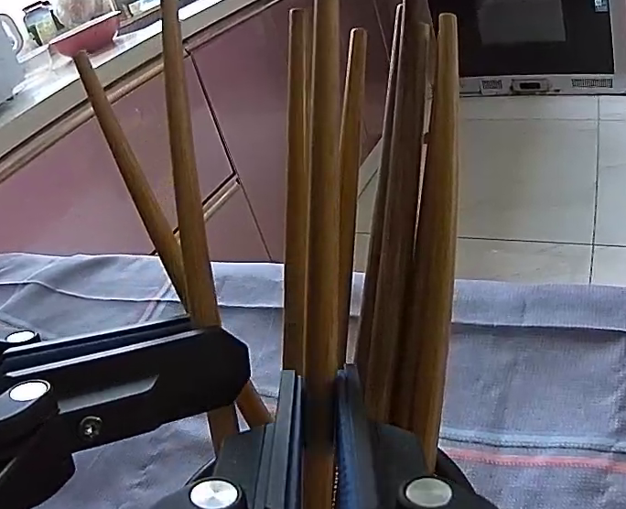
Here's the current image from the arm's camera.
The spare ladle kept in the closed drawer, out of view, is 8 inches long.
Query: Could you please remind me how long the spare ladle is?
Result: 8 inches long.
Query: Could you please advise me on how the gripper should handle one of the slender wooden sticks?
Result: Close the jaws gently around its shaft and lift it straight up, avoiding the neighbouring sticks.
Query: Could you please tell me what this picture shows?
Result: It shows a robotic gripper among several upright brown wooden sticks that look like chopsticks, with a grey cloth and a tiled surface behind them.
Query: Tell me which of the point near (566,184) and the black built-in oven near (521,1) is more distant from the lens.
Result: The black built-in oven
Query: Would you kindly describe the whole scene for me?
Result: Several slender brown wooden sticks stand upright near the black jaws of a gripper, above a greyish cloth with coloured stripes. Behind them are dark pinkish panels below a pale countertop, where a reddish bowl sits at the upper left. Pale tiles and a dark-fronted appliance can be seen at the upper right.
